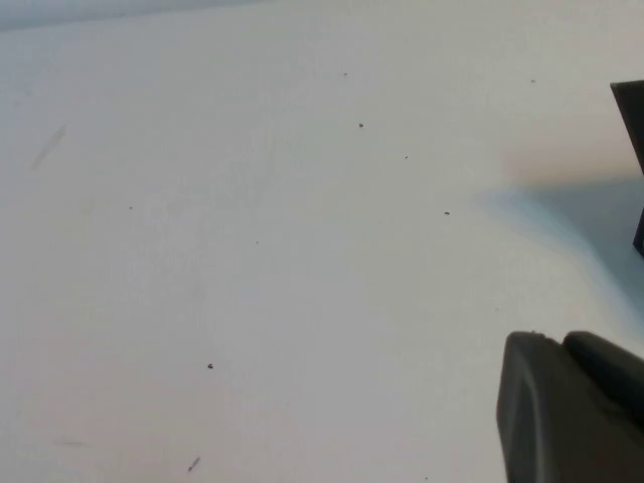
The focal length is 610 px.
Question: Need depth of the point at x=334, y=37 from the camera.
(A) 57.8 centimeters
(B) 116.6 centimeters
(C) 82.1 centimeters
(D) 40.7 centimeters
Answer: (A) 57.8 centimeters

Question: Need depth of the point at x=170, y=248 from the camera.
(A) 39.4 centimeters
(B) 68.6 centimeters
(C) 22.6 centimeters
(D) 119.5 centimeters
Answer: (A) 39.4 centimeters

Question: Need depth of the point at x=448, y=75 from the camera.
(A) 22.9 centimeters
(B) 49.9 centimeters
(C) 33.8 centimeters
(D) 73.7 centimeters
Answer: (B) 49.9 centimeters

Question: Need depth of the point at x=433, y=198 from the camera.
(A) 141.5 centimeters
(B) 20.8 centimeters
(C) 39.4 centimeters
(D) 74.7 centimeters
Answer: (C) 39.4 centimeters

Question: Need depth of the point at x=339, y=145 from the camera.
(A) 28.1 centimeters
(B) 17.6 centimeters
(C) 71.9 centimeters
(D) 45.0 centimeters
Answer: (D) 45.0 centimeters

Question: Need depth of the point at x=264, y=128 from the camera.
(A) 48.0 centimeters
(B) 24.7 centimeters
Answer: (A) 48.0 centimeters

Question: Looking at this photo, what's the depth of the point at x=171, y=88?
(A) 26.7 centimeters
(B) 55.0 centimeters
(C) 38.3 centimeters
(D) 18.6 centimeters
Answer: (B) 55.0 centimeters

